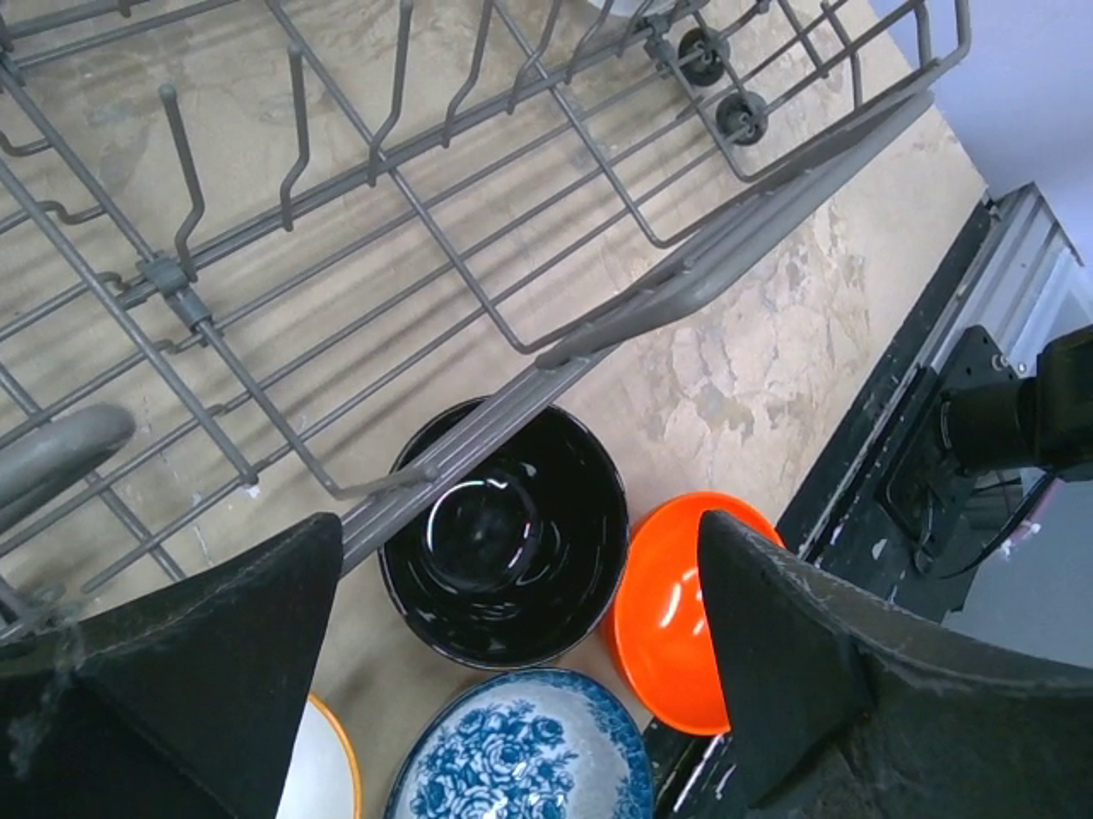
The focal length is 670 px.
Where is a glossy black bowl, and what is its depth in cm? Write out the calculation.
Location: (502, 575)
Edge pixels: (423, 640), (619, 478)
Apparent size = √((619 − 423)² + (640 − 478)²) = 254 px
Actual size ≈ 10.8 cm
Depth = focal length × actual size / apparent size = 670 × 10.8 / 254 = 28.5 cm
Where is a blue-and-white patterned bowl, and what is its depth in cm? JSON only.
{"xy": [537, 743], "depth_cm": 30.9}
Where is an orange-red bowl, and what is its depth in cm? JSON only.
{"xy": [654, 623], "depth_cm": 33.6}
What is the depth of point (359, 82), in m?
0.337
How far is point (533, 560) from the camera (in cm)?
31.0
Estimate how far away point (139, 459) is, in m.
0.267
